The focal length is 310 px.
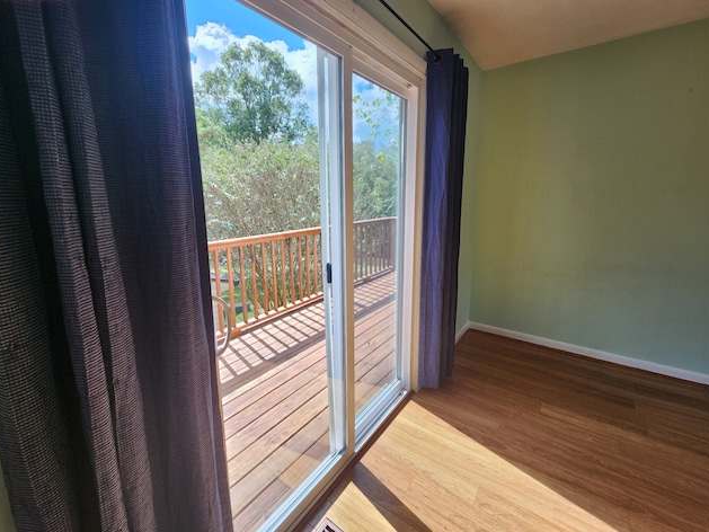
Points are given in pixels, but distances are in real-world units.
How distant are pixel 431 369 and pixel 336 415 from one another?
81 cm

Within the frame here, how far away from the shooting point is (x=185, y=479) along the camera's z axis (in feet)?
2.34

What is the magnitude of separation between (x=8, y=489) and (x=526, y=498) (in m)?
1.74

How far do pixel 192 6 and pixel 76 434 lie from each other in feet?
3.41

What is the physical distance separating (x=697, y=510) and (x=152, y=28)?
2.46 metres

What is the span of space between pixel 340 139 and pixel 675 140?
2.34 metres

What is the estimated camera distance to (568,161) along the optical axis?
2.43 m

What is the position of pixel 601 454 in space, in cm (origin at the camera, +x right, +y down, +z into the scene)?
(128, 98, 164)

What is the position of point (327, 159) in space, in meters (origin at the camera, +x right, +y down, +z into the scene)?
(-0.11, -0.44, 1.30)

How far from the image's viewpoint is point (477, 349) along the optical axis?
272 centimetres

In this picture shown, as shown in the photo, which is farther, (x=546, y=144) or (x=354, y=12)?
(x=546, y=144)

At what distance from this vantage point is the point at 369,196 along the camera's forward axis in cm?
167

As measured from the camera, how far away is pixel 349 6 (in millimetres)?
1144

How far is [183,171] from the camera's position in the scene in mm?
627

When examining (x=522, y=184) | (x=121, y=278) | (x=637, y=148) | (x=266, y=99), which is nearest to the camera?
(x=121, y=278)

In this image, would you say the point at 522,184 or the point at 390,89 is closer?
the point at 390,89

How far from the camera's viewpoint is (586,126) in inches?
91.7

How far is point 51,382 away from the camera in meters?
0.51

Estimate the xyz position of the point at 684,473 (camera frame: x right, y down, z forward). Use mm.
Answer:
(1581, 996, 1511)

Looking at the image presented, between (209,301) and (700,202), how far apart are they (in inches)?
116

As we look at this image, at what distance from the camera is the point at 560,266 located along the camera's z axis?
2.60 m

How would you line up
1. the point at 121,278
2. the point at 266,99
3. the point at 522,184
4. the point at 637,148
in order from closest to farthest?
the point at 121,278
the point at 266,99
the point at 637,148
the point at 522,184

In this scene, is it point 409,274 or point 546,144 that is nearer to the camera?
point 409,274
